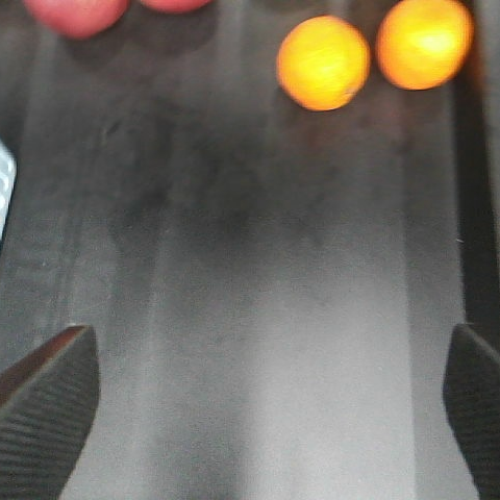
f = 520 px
What lateral offset separates the apple at pixel 78,20 from the gripper's fingertips? Reply in plain English.
The off-center distance of the apple at pixel 78,20 from the gripper centerline is 169mm left.
How far back from the lens is the apple at pixel 78,20? Reply in plain English.
In this image, the depth of the apple at pixel 78,20 is roughly 461mm.
Up or down relative to the camera picture to get the arm pointing at the apple at pixel 78,20? Reply in plain English.
Judging by the wrist camera, the tool tip reaches alignment with the apple at pixel 78,20 by moving up.
